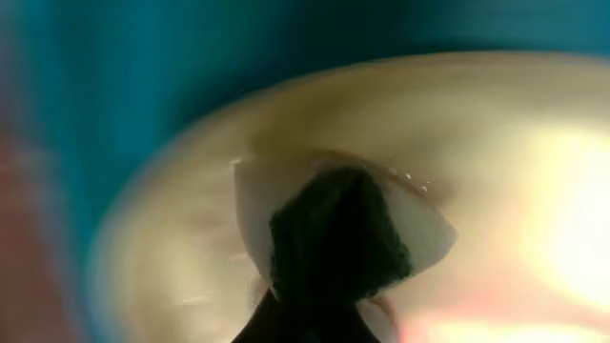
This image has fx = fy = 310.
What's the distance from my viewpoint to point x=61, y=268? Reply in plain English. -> Point x=61, y=268 appears at a camera distance of 5 inches.
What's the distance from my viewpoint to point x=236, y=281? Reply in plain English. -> Point x=236, y=281 appears at a camera distance of 4 inches.
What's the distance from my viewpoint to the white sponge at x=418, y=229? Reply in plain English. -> The white sponge at x=418, y=229 appears at a camera distance of 3 inches.
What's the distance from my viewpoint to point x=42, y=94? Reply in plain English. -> Point x=42, y=94 appears at a camera distance of 4 inches.
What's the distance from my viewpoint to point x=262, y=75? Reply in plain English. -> Point x=262, y=75 appears at a camera distance of 3 inches.
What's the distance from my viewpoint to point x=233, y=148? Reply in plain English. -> Point x=233, y=148 appears at a camera distance of 4 inches.
